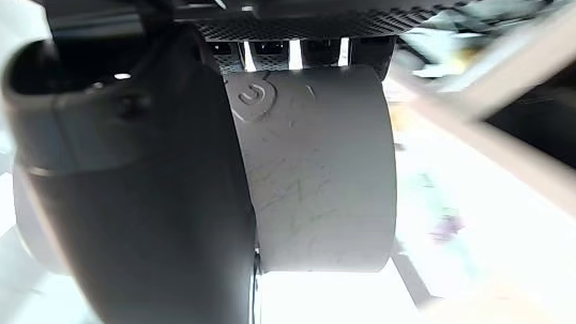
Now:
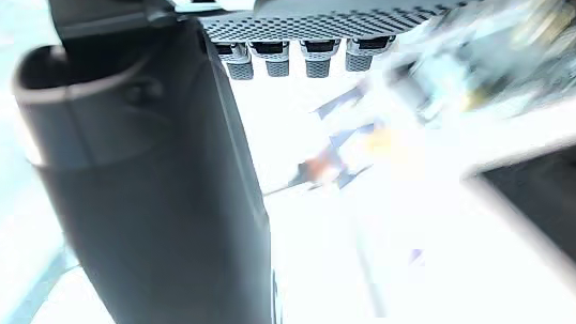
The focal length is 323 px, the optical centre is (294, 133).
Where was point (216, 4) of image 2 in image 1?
on the gripper
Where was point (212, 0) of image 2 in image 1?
on the gripper
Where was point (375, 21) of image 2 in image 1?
on the gripper
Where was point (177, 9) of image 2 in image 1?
on the gripper
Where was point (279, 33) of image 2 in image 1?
on the gripper
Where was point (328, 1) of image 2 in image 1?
on the gripper
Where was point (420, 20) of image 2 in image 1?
on the gripper
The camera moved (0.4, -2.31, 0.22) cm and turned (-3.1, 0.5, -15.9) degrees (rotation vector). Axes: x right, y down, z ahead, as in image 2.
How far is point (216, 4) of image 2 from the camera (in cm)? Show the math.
In image 1: it moves with the camera, so can't triangulate
Depth ≈ 6.5 cm
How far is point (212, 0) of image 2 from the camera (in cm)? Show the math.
In image 1: it moves with the camera, so can't triangulate
Depth ≈ 6.3 cm
